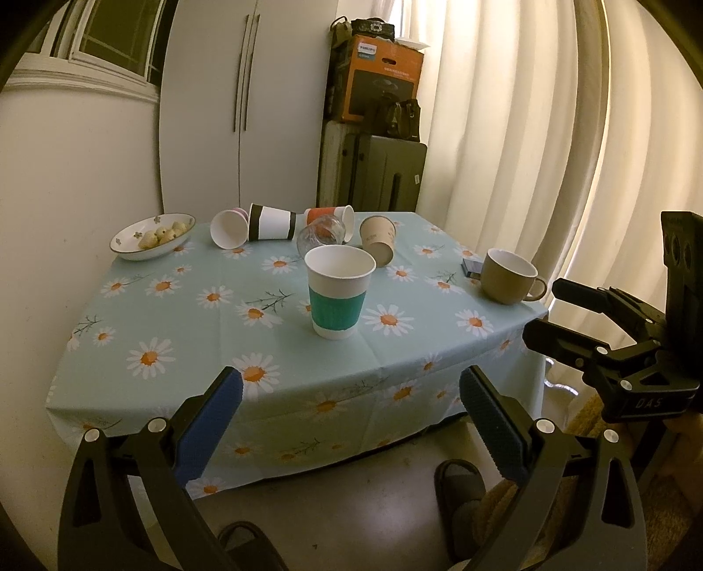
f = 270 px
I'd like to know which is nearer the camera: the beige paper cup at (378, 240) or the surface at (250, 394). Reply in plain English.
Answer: The surface at (250, 394), by the look of it.
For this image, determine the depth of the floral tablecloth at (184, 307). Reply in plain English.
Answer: Its depth is about 32.4 cm.
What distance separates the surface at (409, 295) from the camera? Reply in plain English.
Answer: Somewhere near 41.4 cm.
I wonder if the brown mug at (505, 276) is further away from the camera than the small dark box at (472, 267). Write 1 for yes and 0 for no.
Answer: 0
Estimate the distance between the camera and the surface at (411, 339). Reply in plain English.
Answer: The camera is 33.0 cm from the surface at (411, 339).
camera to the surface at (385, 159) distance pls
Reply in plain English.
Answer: Roughly 119.5 cm from the viewpoint.
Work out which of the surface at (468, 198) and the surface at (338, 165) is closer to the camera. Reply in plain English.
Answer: The nearer one is the surface at (468, 198).
